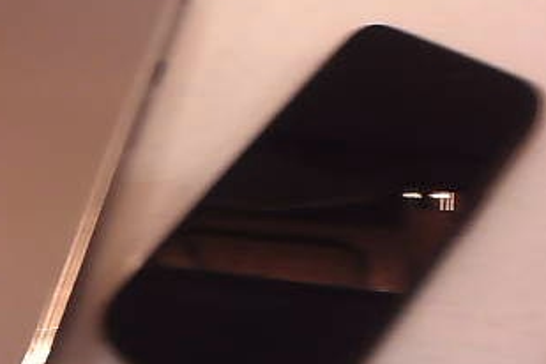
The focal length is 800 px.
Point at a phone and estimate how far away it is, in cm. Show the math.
Position in the image: (285, 276)
Opposite edges: (237, 159), (414, 291)
Size in pixels = √((414 - 237)² + (291 - 159)²) = 221 px
True size ≈ 7.9 cm
Depth = focal length × true size / size in pixels = 800 × 7.9 / 221 = 28.6 cm
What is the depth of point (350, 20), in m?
0.35
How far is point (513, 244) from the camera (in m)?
0.27
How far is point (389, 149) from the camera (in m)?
0.29
